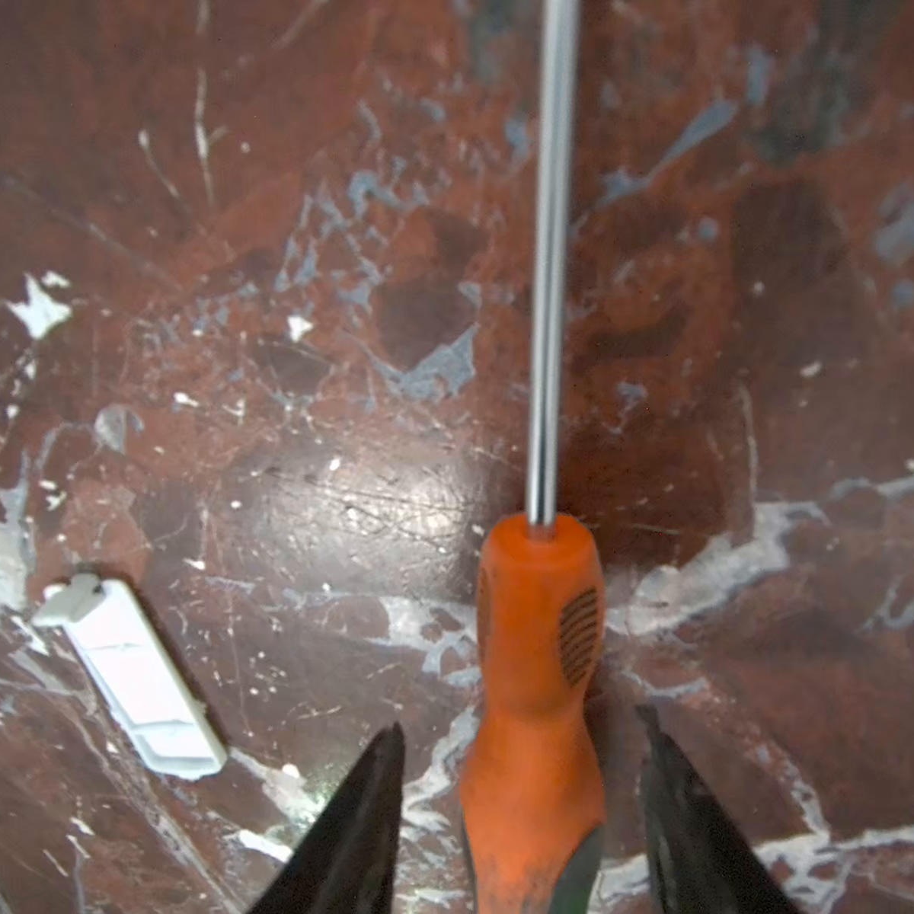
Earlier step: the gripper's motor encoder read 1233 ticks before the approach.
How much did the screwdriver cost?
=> The photo can't tell us what the screwdriver cost.
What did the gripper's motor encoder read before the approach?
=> It read 1233 ticks.
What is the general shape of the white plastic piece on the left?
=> It is a narrow, elongated strip, roughly rectangular.
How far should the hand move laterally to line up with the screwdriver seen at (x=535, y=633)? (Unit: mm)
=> 4 right
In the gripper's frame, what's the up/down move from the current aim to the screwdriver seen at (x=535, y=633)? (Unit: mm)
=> 30 up
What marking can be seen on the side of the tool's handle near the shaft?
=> There is a patch of dark, curved parallel ridges.
